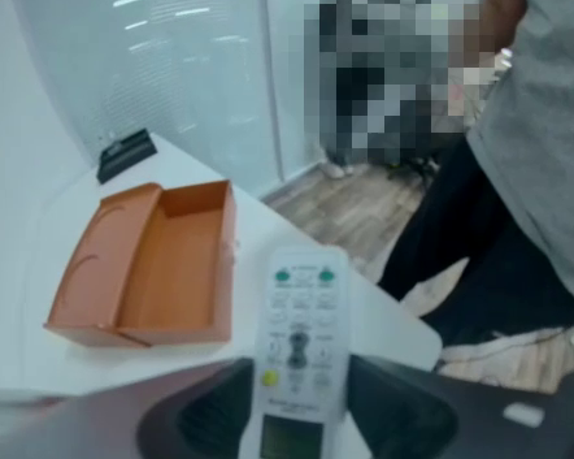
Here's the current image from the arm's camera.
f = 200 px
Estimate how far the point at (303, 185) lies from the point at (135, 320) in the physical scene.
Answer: 160 centimeters
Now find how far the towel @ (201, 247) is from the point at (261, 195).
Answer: not in the image
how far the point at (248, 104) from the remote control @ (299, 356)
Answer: 134 centimeters
